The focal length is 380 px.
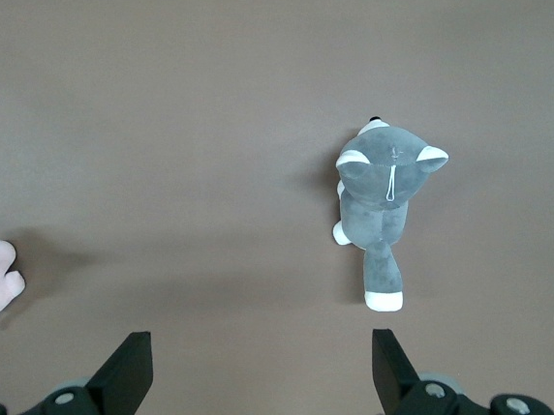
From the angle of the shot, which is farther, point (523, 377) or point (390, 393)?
point (523, 377)

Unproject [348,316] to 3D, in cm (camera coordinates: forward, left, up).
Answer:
(63.1, -12.0, -18.4)

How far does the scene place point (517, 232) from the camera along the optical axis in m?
0.618

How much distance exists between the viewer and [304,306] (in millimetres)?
631

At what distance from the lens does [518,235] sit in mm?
618

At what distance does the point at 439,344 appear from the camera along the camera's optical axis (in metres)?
0.633

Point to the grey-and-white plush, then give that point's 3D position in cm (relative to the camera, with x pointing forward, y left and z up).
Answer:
(382, 204), at (49.0, -13.9, 0.4)

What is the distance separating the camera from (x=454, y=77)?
0.602 m

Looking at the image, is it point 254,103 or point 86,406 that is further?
point 254,103

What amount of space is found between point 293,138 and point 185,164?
0.183 m

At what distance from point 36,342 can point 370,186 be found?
0.605 m

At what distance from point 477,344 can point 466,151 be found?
1.085 feet

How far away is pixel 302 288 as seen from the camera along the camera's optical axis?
62.9 cm

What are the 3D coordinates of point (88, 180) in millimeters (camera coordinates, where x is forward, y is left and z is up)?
(621, 310, 45)

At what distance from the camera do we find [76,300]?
2.082 ft

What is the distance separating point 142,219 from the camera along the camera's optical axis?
0.625 m

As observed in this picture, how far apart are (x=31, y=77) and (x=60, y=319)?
0.403m

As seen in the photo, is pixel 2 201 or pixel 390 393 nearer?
pixel 390 393
